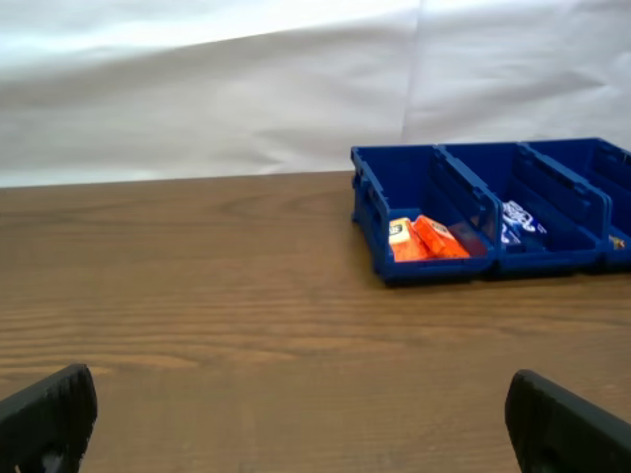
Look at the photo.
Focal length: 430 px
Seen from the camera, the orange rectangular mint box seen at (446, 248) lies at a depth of 15 inches.
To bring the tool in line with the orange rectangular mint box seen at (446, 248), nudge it right.
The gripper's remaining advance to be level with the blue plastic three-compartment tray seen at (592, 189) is 12 inches.
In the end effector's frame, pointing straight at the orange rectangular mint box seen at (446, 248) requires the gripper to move down.
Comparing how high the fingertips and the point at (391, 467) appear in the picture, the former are higher.
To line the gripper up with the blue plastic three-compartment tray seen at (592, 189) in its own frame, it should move 10 inches to the right and 2 inches down.
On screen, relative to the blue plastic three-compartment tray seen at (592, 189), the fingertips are lower.
